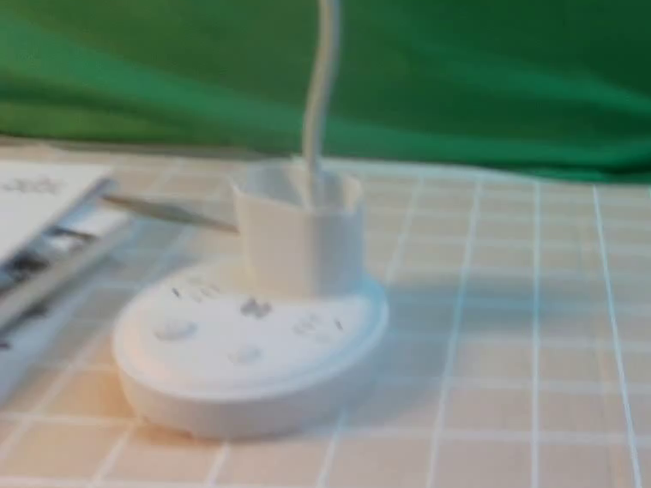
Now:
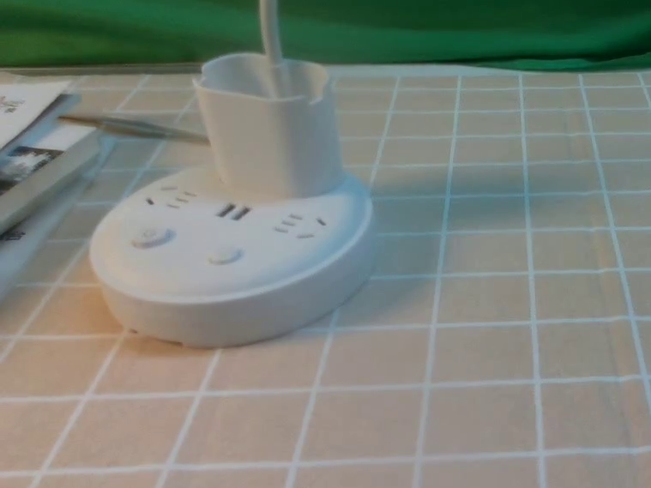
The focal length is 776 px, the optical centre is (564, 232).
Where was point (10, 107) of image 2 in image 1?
[52, 188]
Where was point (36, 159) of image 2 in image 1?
[70, 241]
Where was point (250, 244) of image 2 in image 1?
[268, 340]
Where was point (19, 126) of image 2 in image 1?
[58, 208]
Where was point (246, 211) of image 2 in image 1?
[268, 309]
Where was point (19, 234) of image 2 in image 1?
[46, 311]
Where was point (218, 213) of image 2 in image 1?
[240, 310]
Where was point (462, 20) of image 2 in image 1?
[486, 128]
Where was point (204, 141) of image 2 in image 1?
[231, 231]
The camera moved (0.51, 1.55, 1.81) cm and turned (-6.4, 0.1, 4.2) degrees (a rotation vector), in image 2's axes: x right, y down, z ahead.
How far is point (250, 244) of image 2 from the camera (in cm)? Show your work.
Same point in image 1: (268, 340)
Lens distortion: small
With the camera's turn undone = (268, 340) rotated by (6.4, -0.1, -4.2) degrees = (275, 274)
Shift in y = 274 − 244 = 30 px
Pixels from centre = 274 − 232 = 42 px
Depth = (focal length × move down − pixels from centre × move ahead) / shift = (776 × 1.55 − 42 × 1.81) / 30 = (1202.8 − 76.02) / 30 = 1126.78 / 30 = 37.6 cm
